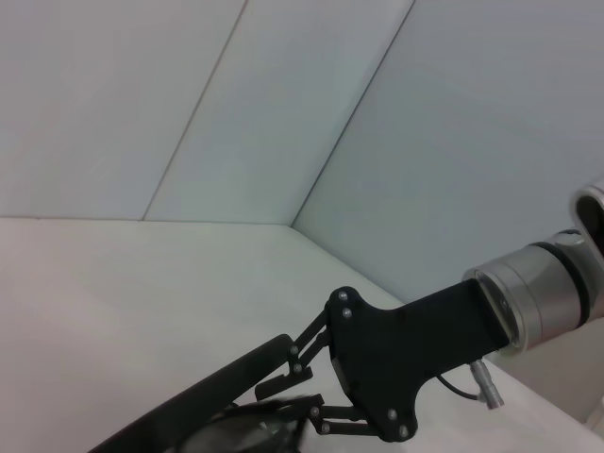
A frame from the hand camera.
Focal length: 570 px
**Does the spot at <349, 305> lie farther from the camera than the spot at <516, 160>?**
no

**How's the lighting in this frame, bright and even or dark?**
Fairly bright and even

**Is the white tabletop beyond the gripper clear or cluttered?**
The visible stretch of tabletop beyond the gripper is clear.

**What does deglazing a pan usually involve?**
Adding liquid to loosen the browned bits

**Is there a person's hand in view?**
No, none visible

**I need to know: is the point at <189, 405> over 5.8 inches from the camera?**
yes

